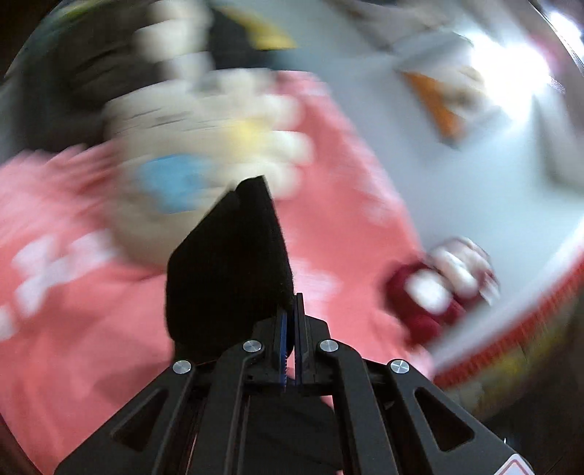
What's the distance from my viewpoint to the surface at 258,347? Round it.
0.08 m
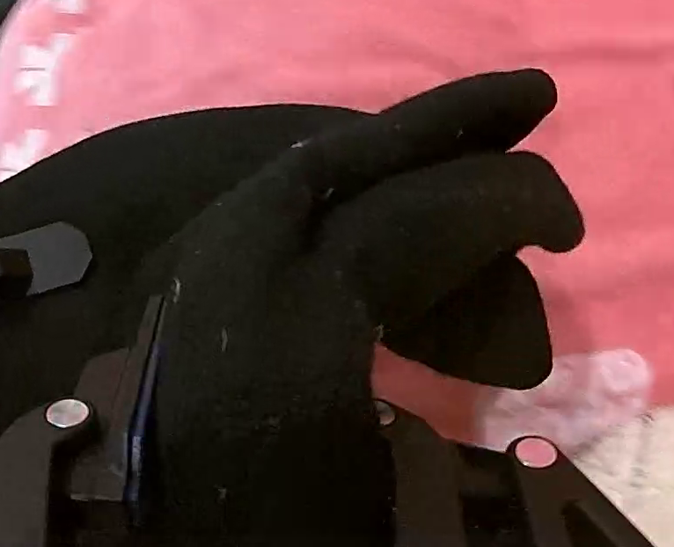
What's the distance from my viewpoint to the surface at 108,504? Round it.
0.07 m
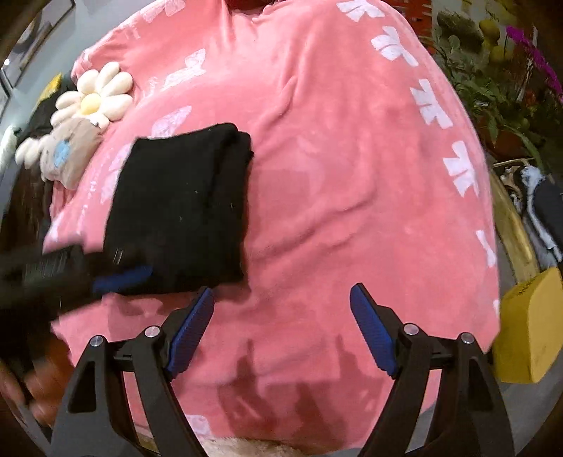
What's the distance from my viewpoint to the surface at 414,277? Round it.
0.23 m
